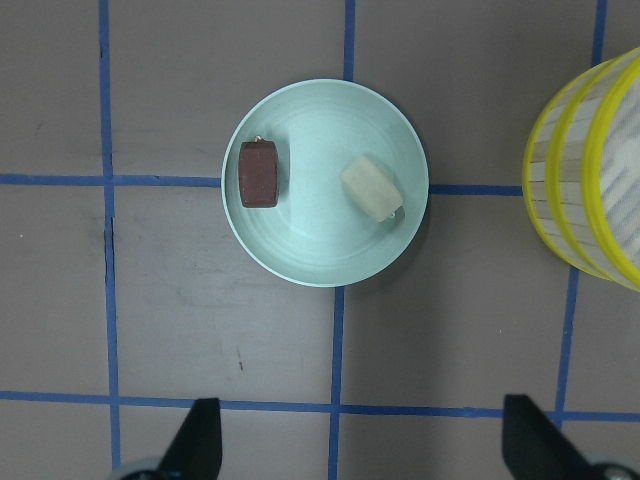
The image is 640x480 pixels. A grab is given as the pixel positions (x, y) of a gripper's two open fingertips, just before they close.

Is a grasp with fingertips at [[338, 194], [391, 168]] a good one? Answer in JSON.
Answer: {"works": true}

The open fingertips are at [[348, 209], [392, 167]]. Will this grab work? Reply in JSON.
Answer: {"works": true}

